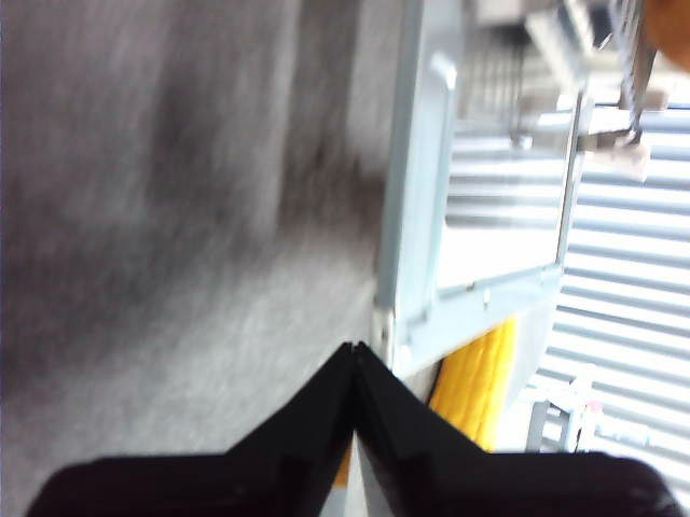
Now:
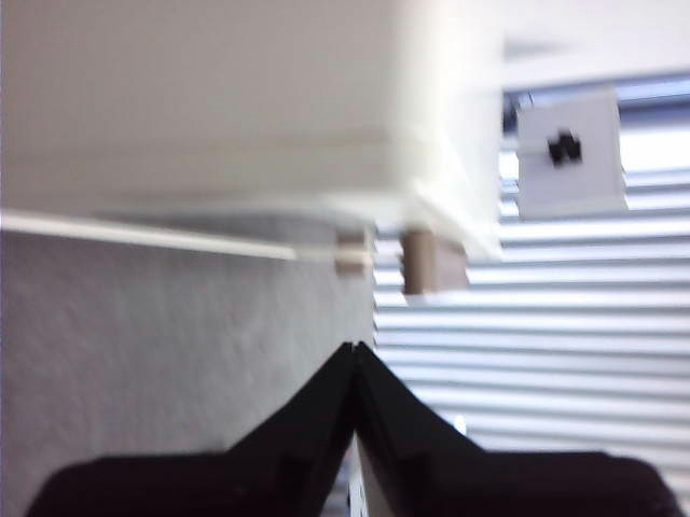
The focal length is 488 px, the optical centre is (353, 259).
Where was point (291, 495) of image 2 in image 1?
on the gripper
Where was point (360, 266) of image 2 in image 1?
[653, 100]
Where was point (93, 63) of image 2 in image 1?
out of view
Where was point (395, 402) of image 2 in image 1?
on the gripper
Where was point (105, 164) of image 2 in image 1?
out of view
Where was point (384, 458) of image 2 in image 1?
on the gripper
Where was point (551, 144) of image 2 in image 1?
out of view
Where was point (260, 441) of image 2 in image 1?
on the gripper
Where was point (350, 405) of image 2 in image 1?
on the gripper
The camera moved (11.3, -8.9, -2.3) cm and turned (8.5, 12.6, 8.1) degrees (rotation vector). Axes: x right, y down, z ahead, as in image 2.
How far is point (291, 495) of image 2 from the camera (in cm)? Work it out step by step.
Same point in image 1: it moves with the camera, so can't triangulate
Depth by eye ≈ 6.3 cm
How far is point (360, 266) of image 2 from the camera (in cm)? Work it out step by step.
Same point in image 1: (653, 100)
Lens distortion: small
With the camera's turn undone = (653, 100) rotated by (-8.5, -12.6, -8.1) degrees = (496, 160)
Disparity in x = 496 − 360 = 136 px
Pixels from centre = 496 − 353 = 143 px
Depth = (focal length × move right − pixels from centre × move ahead) ÷ disparity = (488 × 11.3 − 143 × (-2.3)) ÷ 136 = (5514.4 − (-328.9)) ÷ 136 = 5843.3 ÷ 136 = 43.0 cm
